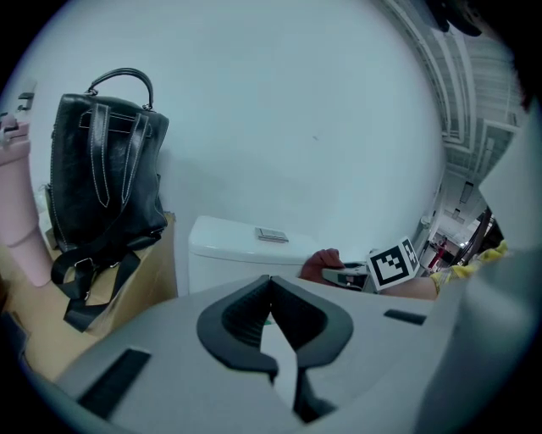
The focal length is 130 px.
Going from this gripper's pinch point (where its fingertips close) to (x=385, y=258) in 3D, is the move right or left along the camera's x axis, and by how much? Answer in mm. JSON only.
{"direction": "right", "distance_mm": 179}

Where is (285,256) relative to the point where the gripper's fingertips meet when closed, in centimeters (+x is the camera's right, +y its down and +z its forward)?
(2.8, 4.3, 17.3)

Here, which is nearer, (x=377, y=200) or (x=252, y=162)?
(x=252, y=162)

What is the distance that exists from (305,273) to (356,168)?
0.51 metres

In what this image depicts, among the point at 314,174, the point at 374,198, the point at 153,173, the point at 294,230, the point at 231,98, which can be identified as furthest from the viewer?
the point at 374,198

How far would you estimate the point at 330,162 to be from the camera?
456mm

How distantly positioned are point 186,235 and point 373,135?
930 millimetres

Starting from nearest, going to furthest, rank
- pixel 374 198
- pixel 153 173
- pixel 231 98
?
pixel 153 173, pixel 231 98, pixel 374 198

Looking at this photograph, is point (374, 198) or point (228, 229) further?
point (374, 198)

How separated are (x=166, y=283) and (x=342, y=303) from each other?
1.769 ft

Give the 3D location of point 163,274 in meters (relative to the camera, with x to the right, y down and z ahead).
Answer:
(-0.338, 0.189, 0.311)

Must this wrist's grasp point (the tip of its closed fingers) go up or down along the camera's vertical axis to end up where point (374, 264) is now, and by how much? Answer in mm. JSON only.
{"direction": "down", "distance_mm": 30}

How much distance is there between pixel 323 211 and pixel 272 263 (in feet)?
1.20

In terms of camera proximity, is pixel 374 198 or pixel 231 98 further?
pixel 374 198

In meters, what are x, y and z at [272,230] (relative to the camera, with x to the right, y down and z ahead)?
(0.005, 0.044, 0.336)

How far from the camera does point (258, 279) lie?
0.10 meters

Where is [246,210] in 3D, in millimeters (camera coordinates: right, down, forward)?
(-84, -13, 438)

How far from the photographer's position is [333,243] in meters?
0.65

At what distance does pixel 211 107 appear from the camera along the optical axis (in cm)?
28.7

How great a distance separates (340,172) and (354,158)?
105 mm

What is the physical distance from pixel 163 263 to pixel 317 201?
0.59m

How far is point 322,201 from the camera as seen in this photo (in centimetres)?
51.4

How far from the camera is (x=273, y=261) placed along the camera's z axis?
0.28 metres

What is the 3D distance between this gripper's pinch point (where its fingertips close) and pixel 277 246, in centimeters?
19.3

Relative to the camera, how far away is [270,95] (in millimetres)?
313

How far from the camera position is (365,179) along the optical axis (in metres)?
0.54

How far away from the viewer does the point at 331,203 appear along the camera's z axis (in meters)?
0.53
